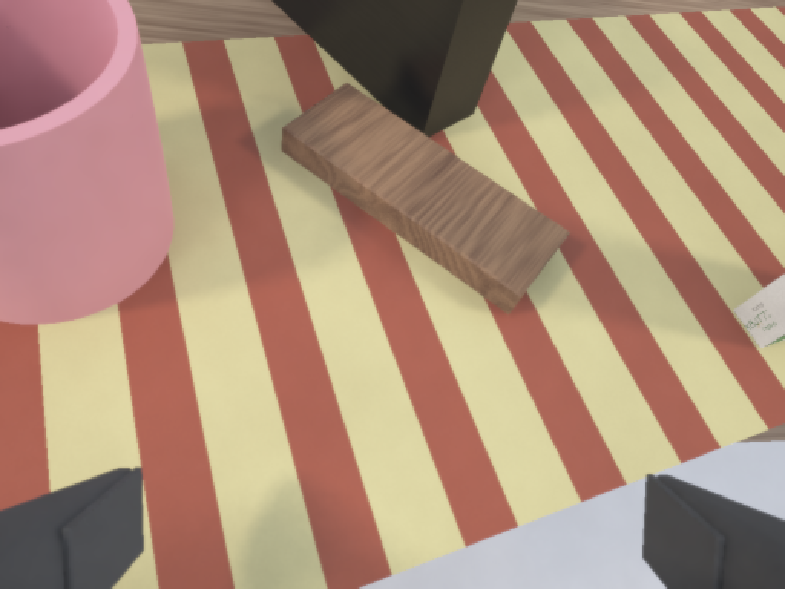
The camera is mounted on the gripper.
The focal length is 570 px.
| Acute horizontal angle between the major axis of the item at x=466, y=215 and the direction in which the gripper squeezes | 36° |
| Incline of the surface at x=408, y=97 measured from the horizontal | 90° |
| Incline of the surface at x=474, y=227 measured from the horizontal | 0° |
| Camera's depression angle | 58° |
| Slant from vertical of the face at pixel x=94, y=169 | 0° |
